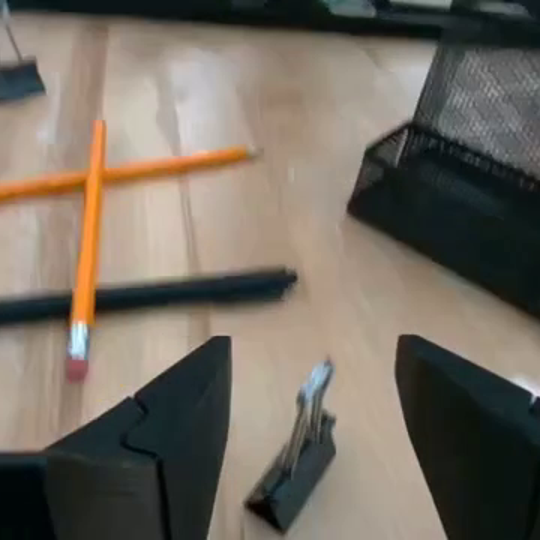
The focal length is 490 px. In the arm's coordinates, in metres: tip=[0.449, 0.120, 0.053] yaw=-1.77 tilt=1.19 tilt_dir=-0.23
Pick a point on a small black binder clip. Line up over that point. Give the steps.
Small black binder clip: pixel (297, 449)
Where the gripper would land: (290, 439)
Error right in the picture ≈ 0.002 m
Error up in the picture ≈ -0.002 m
Picture right, in the arm's axes = (cos(yaw), sin(yaw)) = (cos(-1.77), sin(-1.77)) = (-0.198, -0.980)
Picture up, in the arm's axes = (-sin(yaw), cos(yaw)) = (0.980, -0.198)
Move = error right · picture right + error up · picture up = 0.002 · (-0.198, -0.980) + (-0.002) · (0.980, -0.198) = (-0.002, -0.002) m
Goal = tip + move = (0.449, 0.120) + (-0.002, -0.002) = (0.447, 0.118) m
Distance to move = √((-0.002)² + (-0.002)²) = 0.003 m
Lined up before the move (within 0.02 m)? 0.003 < 0.02, so yes
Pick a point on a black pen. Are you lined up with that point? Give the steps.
Black pen: pixel (116, 294)
Where the gripper would land: (290, 439)
Error right in the picture ≈ -0.066 m
Error up in the picture ≈ 0.067 m
Picture right, in the arm's axes = (cos(yaw), sin(yaw)) = (cos(-1.77), sin(-1.77)) = (-0.198, -0.980)
Picture up, in the arm's axes = (-sin(yaw), cos(yaw)) = (0.980, -0.198)
Move = error right · picture right + error up · picture up = -0.066 · (-0.198, -0.980) + 0.067 · (0.980, -0.198) = (0.079, 0.051) m
Goal = tip + move = (0.449, 0.120) + (0.079, 0.051) = (0.528, 0.171) m
Distance to move = √(0.079² + 0.051²) = 0.094 m
Lined up (within 0.02 m)? 0.094 ≥ 0.02, so no
